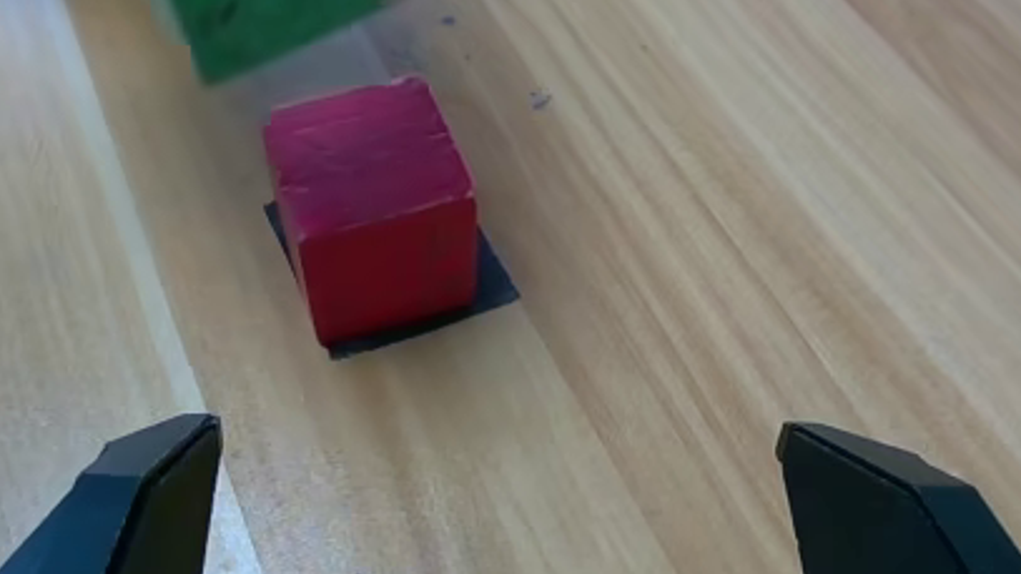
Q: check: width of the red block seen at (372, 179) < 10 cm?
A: yes
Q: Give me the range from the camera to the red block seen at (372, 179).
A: 21 cm
